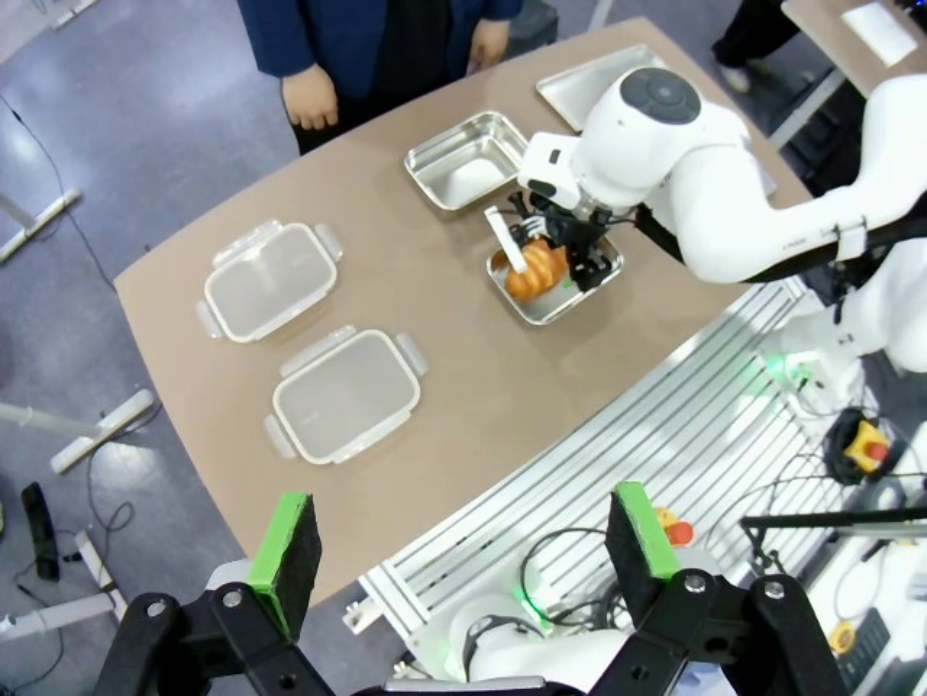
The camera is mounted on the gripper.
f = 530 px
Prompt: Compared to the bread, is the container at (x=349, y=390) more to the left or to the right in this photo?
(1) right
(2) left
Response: (2) left

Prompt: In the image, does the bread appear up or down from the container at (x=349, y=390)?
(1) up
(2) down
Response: (1) up

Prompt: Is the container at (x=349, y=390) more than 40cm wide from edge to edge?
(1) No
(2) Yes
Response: (1) No

